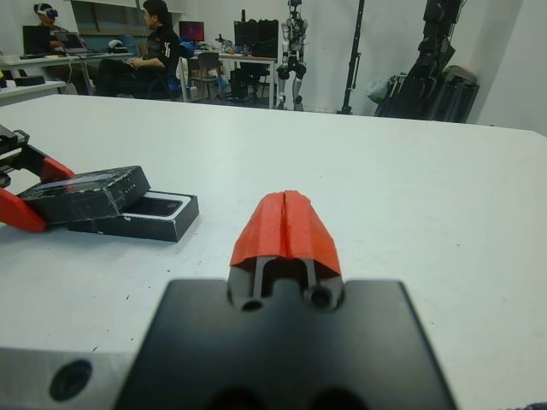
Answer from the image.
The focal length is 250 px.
### distance from camera to point (x=57, y=34), in m? Round it.
2.2

### What's the distance from my viewpoint to point (x=215, y=26), in m? Round it.
3.2

### Which is the far one, point (x=402, y=66) or point (x=492, y=76)?
point (x=402, y=66)

